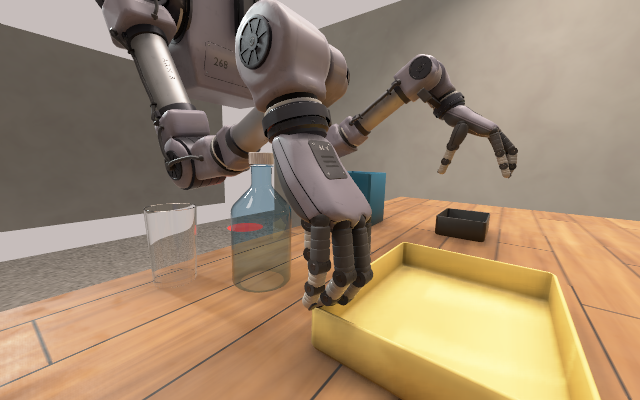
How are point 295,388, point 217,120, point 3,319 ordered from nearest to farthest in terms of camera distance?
point 295,388 → point 3,319 → point 217,120

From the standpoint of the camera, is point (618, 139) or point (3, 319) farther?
point (618, 139)

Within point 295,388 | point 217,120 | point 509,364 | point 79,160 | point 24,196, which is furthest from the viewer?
point 217,120

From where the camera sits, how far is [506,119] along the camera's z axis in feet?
6.97

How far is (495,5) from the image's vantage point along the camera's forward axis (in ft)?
6.85

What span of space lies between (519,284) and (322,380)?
30.7cm

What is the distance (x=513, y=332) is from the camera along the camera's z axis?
0.28 metres

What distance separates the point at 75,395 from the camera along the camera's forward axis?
19.5cm

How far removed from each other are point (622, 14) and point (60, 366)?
3.02m

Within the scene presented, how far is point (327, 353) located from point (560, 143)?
101.00 inches

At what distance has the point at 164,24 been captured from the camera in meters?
0.48

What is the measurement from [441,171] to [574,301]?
307mm

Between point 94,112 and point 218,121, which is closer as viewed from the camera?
point 94,112

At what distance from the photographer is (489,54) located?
2.15 metres

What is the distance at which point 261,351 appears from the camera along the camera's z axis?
0.24m

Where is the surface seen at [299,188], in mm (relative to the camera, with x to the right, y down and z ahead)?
(-16, -9, 204)

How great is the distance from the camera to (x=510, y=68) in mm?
2075

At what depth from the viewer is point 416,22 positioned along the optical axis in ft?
8.03

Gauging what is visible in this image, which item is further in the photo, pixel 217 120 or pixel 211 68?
pixel 217 120

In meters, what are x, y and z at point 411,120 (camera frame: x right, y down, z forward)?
(0.918, -0.798, 2.572)

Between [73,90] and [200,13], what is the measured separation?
4.78 metres

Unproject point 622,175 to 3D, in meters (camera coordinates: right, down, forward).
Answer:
(2.103, -0.170, 1.782)

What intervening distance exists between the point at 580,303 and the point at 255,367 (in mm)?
424
